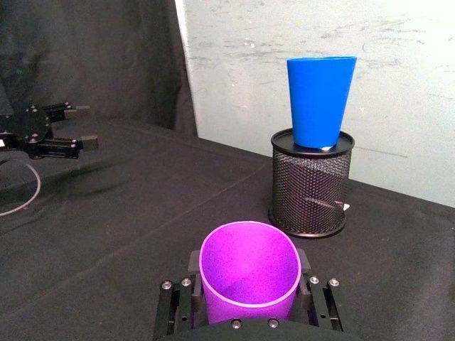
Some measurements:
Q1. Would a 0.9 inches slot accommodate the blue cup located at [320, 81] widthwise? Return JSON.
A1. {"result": false}

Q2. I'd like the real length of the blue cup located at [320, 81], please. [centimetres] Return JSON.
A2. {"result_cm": 8.4}

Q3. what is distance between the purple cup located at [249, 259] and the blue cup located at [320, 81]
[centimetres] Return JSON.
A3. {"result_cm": 16.7}

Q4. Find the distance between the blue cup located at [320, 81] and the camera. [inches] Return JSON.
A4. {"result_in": 9.6}

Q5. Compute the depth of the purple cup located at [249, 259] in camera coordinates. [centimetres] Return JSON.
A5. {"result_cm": 16.8}

